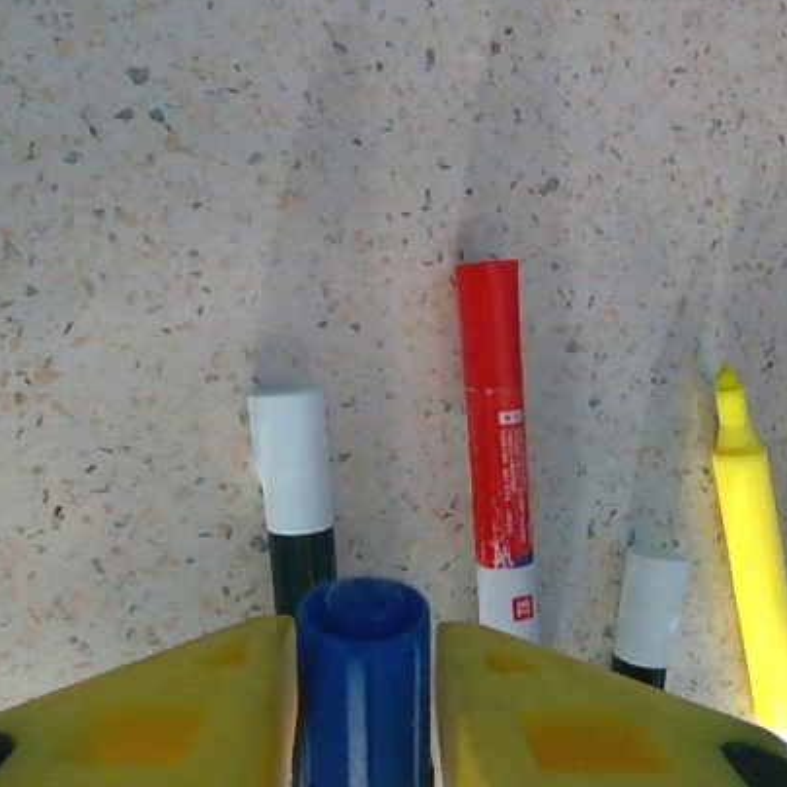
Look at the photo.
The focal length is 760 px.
> I want to know how far the white cap @ (x=287, y=413) is from the camera. Give it in centimeters. Roughly is fine. Reply in plain English.
Approximately 16 centimetres.
> If I'm looking through this camera, how far away is the blue cap @ (x=365, y=628) in centimeters? Roughly is fine. Reply in plain English.
Depth: 9 centimetres.
> Roughly how long would you say the white cap @ (x=287, y=413) is in centimeters? Roughly is fine. Reply in plain English.
Best guess, 3 centimetres.
